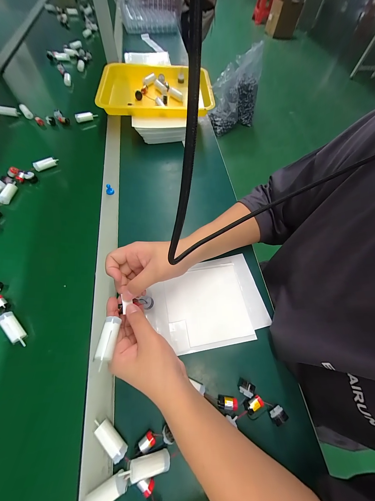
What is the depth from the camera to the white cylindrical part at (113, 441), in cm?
26.1
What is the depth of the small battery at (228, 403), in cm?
28.6
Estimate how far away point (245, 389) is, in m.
0.287
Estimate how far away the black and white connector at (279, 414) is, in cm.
28.2
